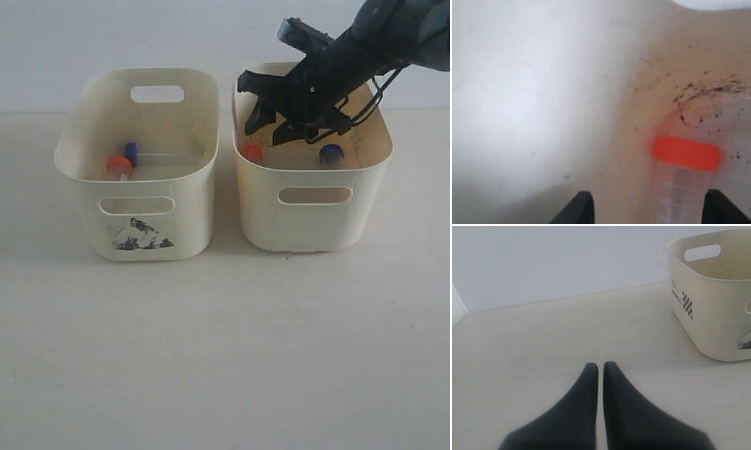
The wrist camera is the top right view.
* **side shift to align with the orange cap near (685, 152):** Right by 2 cm
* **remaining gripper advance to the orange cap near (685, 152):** 5 cm
